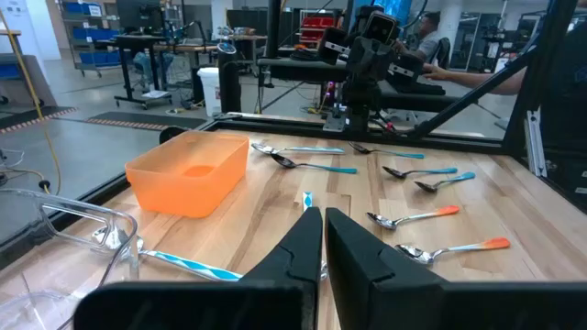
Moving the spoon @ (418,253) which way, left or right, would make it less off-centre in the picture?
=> Left
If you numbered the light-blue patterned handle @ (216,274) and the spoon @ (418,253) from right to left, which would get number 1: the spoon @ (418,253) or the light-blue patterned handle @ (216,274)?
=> The spoon
